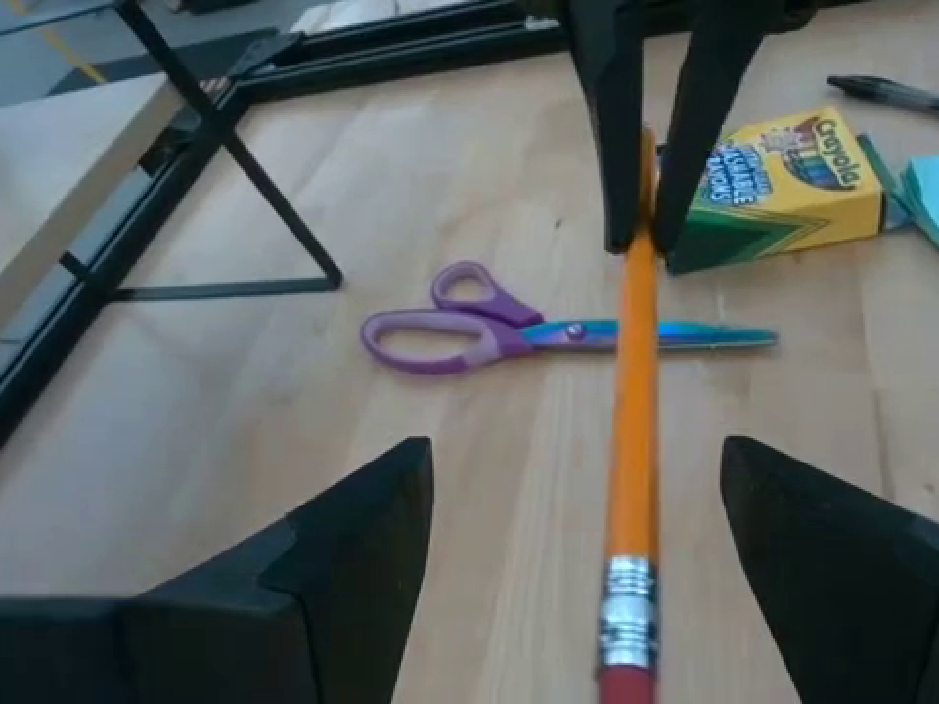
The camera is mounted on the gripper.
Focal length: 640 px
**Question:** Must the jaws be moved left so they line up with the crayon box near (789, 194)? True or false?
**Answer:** false

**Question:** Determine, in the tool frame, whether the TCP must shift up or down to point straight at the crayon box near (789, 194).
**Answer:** Up.

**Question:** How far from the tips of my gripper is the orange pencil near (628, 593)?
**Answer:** Roughly 0.032 meters.

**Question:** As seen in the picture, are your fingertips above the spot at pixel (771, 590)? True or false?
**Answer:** True.

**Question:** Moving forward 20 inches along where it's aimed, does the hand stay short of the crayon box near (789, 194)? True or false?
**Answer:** false

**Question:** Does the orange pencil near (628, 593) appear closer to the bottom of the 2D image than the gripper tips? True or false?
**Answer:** True.

